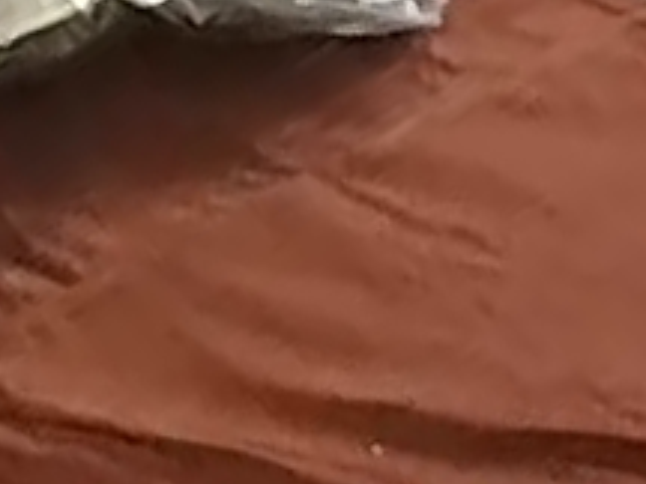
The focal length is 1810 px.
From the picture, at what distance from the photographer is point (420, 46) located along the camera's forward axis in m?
0.812

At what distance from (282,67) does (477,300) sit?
18.7cm

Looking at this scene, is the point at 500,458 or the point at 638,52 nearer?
the point at 500,458

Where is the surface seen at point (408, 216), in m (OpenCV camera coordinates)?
(0.034, -0.010, 0.713)

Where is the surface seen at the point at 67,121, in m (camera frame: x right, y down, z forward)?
(-0.108, -0.051, 0.768)

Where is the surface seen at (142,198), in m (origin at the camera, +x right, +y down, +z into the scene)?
(-0.072, -0.017, 0.724)

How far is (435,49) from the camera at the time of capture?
81.2cm

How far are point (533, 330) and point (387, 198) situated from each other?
9.6 centimetres

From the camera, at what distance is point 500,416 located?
0.619m

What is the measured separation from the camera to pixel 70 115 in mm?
772

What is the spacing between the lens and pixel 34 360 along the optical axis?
639mm

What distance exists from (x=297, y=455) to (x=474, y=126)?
0.223 m

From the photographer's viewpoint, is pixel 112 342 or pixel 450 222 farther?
pixel 450 222

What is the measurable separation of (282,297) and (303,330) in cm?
1.9

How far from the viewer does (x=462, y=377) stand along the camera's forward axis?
63.2cm

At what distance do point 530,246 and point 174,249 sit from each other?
0.448ft

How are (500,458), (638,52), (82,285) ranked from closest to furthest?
(500,458) → (82,285) → (638,52)

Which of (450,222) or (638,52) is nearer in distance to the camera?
(450,222)

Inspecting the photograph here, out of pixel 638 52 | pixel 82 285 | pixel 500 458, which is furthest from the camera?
pixel 638 52

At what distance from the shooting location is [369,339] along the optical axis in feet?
2.131

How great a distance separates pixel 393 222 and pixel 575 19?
0.595 ft

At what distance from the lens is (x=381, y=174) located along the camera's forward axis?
0.736 metres

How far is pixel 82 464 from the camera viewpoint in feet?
1.963
